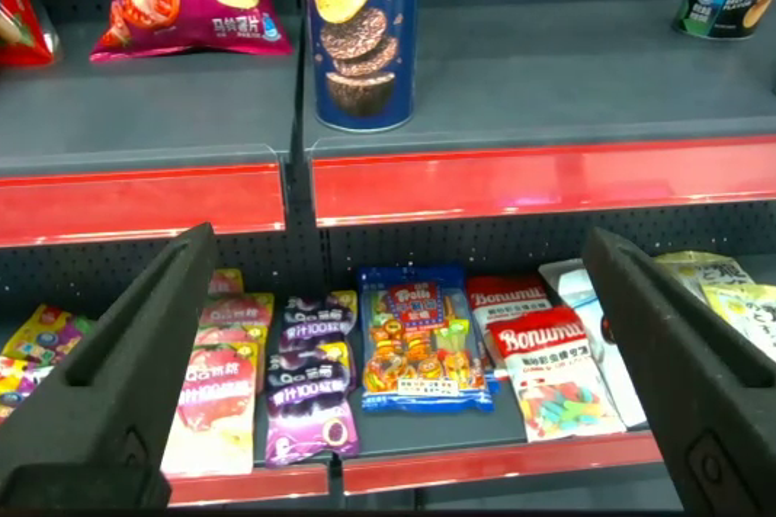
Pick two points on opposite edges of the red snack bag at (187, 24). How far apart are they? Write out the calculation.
True size ≈ 14.0 cm
Edge pixels: (110, 27), (278, 22)
Apparent size = sqrt((278 - 110)^2 + (27 - 22)^2) = 168 px
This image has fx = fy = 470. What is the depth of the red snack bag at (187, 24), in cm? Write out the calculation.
Depth = focal length * true size / apparent size = 470 * 14.0 / 168 = 39.2 cm
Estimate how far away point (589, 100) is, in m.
0.314
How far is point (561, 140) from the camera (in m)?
0.277
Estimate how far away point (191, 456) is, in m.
0.556
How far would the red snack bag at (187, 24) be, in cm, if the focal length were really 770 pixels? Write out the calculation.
Depth = focal length * true size / apparent size = 770 * 14.0 / 168 = 64.2 cm
